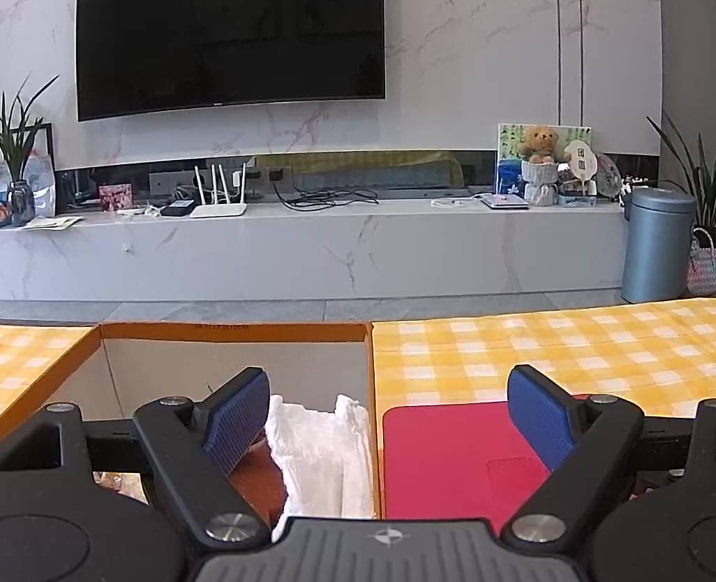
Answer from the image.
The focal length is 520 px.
Prompt: How far away does the black wall-mounted television @ (232, 16) sit from the point where this was shot in cm?
Response: 165 cm

Prompt: Relative to the camera, is the spot at pixel (538, 304) farther off than the open orange cardboard box @ (236, 330)? Write 1 for yes and 0 for no.
Response: 1

Prompt: Range to the yellow-and-white checked cloth @ (594, 351) in cm?
Response: 54 cm

